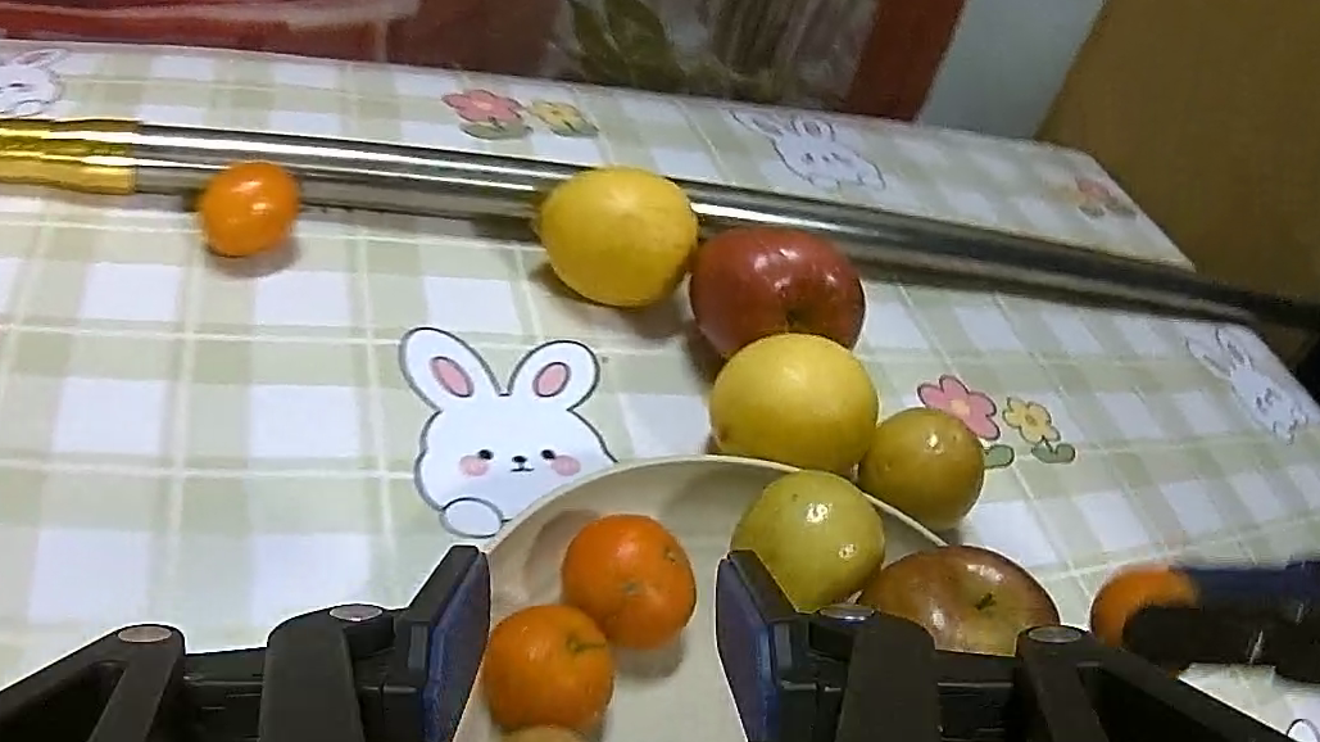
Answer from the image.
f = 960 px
Query: How wide is the yellow lemon at [617, 232] where the fingers would close on it? Roughly is fine.
Result: The yellow lemon at [617, 232]: about 6 cm.
Query: Looking at this photo, what's the depth of the yellow lemon at [617, 232]? Roughly is fine.
Result: 36 cm from the camera.
Query: Depth reading at the apple at [760, 279]? Roughly is fine.
Result: It's about 34 cm away.
Query: Work out how far the yellow-green fruit at [924, 464] is from the camera's viewpoint. Roughly is fine.
Result: Depth: 31 cm.
